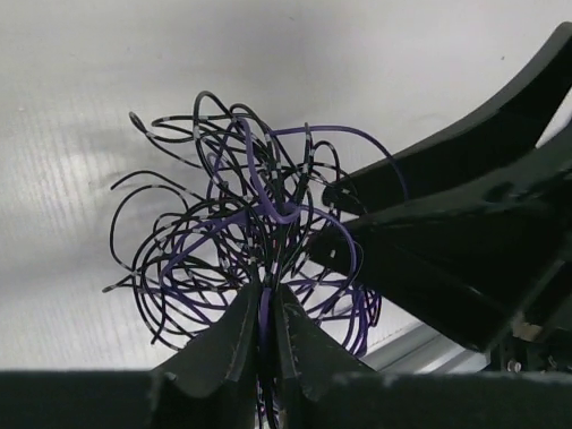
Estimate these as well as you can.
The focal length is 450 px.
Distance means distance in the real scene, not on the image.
[INFO] est. distance the point at (143, 127) to the point at (528, 423): 215 millimetres
[INFO] depth gap the point at (413, 26) vs the point at (245, 293): 194 millimetres
[INFO] measured depth of the point at (143, 127): 216 millimetres
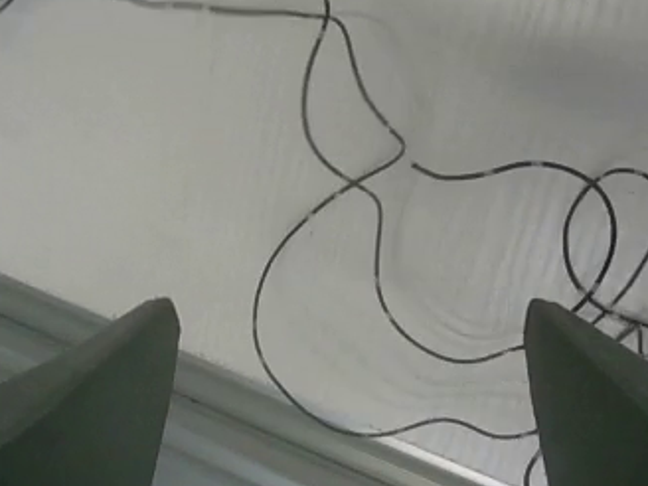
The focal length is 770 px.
[INFO] est. distance the point at (273, 354) to the point at (619, 483): 241 millimetres
[INFO] depth gap the point at (194, 204) vs the point at (135, 477): 199 millimetres
[INFO] measured depth of the point at (619, 483): 97 millimetres
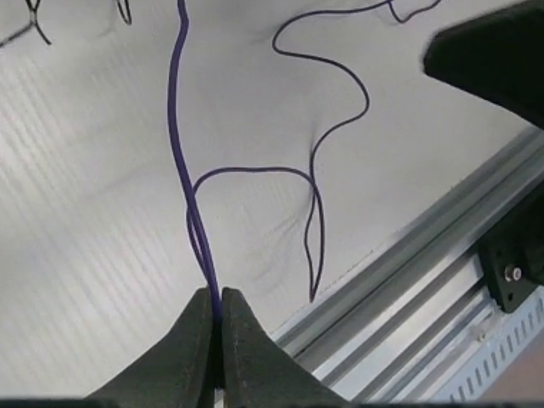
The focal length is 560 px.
[INFO] est. distance the point at (63, 23) to the point at (441, 211): 284 millimetres
[INFO] depth gap the point at (445, 102) vs the point at (192, 40): 118 millimetres
[INFO] measured depth of the point at (179, 72): 284 millimetres
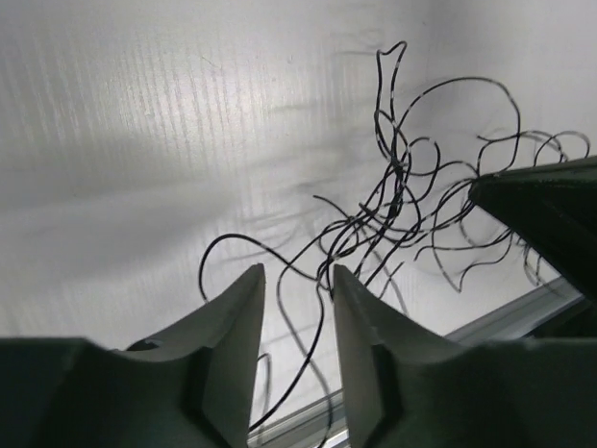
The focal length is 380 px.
[INFO] est. distance the point at (324, 242) to the point at (292, 110): 76 millimetres
[INFO] depth gap the point at (509, 114) vs the point at (143, 317): 86 millimetres
[INFO] measured depth of the point at (251, 278): 126 millimetres
